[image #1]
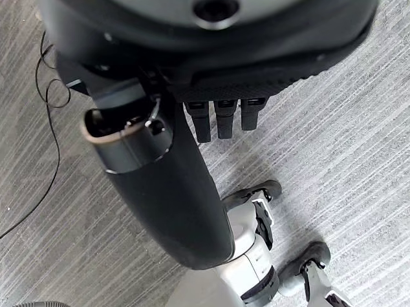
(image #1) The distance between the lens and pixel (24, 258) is 85cm.
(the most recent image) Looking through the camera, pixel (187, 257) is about 10cm away.
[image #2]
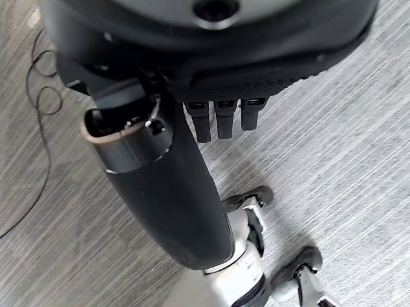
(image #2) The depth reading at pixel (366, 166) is 53cm.
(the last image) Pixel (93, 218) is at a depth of 70cm.
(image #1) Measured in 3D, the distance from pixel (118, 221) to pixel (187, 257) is 70cm.
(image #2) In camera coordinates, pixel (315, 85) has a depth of 54cm.
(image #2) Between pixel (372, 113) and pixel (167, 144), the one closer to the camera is pixel (167, 144).
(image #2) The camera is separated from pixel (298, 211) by 57cm.
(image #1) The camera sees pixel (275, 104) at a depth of 56cm.
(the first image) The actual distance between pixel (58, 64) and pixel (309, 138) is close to 59cm.
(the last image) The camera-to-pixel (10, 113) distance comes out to 72cm.
